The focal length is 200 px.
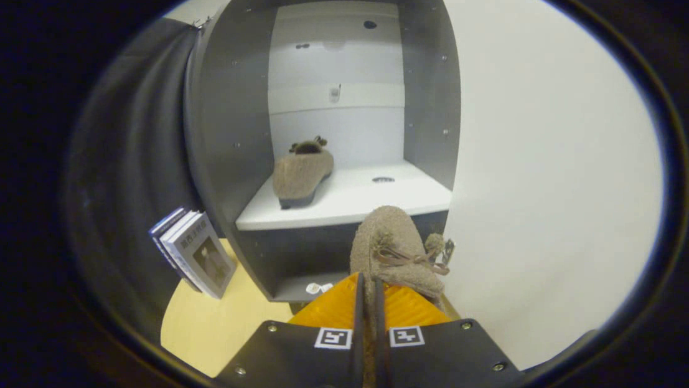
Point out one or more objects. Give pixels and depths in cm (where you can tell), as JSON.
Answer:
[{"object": "open shoe cabinet", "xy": [228, 125], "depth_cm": 24.8}, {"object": "wooden floor", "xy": [216, 324]}, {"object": "white shelf", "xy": [365, 203], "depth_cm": 28.3}, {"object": "open door", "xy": [546, 169]}]

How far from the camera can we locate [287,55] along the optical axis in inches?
15.23

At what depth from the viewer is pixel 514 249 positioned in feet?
0.55

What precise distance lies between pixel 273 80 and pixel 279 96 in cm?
5.5

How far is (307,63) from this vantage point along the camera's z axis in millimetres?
404

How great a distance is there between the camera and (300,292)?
34.1 cm

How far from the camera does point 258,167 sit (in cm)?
37.4

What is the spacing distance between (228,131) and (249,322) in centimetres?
47.6

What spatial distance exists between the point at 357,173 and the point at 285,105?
0.874 feet

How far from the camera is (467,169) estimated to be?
248 mm

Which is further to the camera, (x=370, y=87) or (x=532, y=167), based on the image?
(x=370, y=87)

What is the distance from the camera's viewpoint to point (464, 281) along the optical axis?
0.27 metres

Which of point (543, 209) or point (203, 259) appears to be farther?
point (203, 259)

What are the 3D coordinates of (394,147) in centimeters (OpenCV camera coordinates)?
(13.0, -14.2, 51.3)

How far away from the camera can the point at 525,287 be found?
0.455 feet

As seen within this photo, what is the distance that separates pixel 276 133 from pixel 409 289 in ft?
1.60

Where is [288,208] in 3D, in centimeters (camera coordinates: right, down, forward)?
(-7.8, 2.2, 27.4)

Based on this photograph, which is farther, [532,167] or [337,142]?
[337,142]
